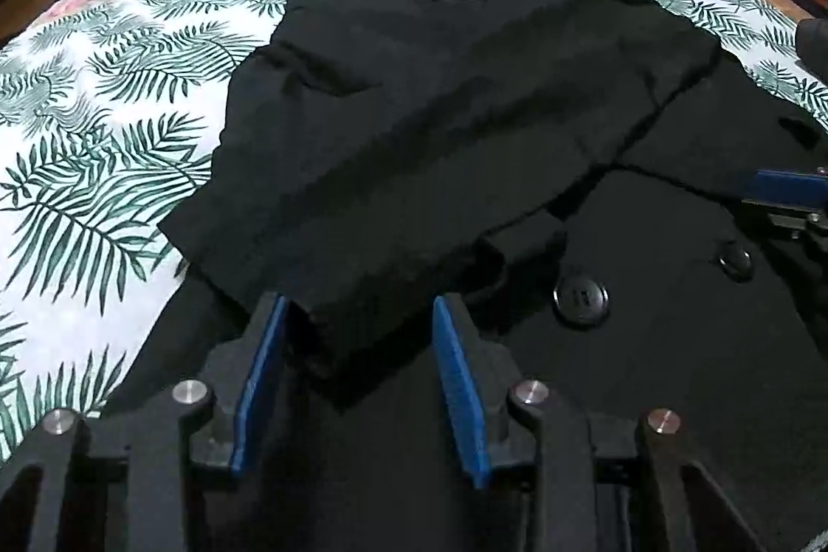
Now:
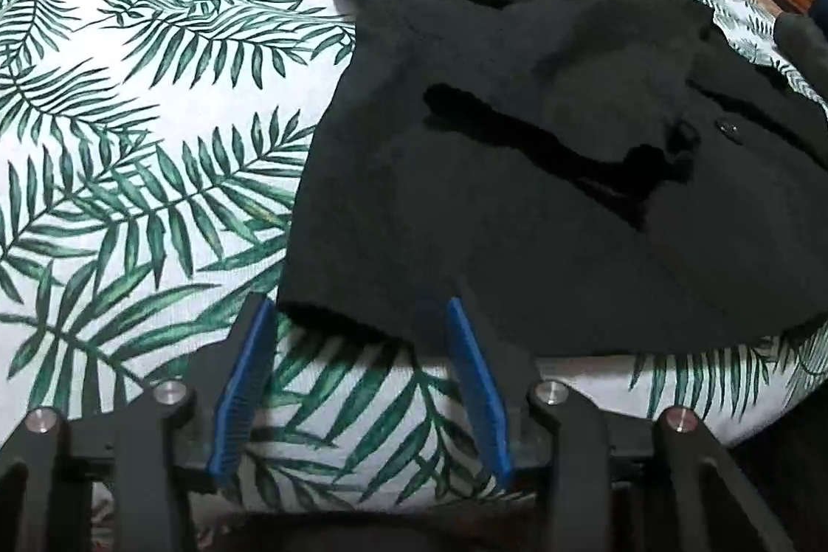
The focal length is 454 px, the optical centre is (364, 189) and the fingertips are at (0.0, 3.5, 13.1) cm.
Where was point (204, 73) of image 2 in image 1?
[67, 280]
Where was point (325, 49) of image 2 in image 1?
[169, 254]
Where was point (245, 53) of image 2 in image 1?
[102, 254]
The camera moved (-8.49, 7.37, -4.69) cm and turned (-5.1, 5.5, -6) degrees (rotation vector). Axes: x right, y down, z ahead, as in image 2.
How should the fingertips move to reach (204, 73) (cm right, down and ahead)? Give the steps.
Match in image 1: (67, 280)
Lens distortion: too large to triangulate
Depth ≈ 22.4 cm
Right of the camera ≈ -8.5 cm
Down from the camera ≈ -6.1 cm
Offset = (right, down, depth) - fingertips = (-8.5, -6.1, 22.4) - (0.0, 3.5, 13.1) = (-8.5, -9.6, 9.3) cm
Between the fingers? no
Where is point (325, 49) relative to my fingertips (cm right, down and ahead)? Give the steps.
Match in image 1: (169, 254)
Lens distortion: small
Corrected for the turn = (169, 254) rotated by (5.1, -5.5, 6) degrees = (113, 191)
Shift in x = 113 - 325 = -212 px
Pixels from centre = 113 - 364 = -251 px
Depth = (focal length * move right - pixels from centre * move ahead) / shift = (454 * (-8.49) - (-251) * (-4.69)) / (-212) = (-3854.46 - 1177.19) / (-212) = -5031.65 / (-212) = 23.7 cm
Right of the camera ≈ -2.1 cm
Down from the camera ≈ -7.5 cm
Offset = (right, down, depth) - fingertips = (-2.1, -7.5, 23.7) - (0.0, 3.5, 13.1) = (-2.1, -11.0, 10.6) cm
Between the fingers? no
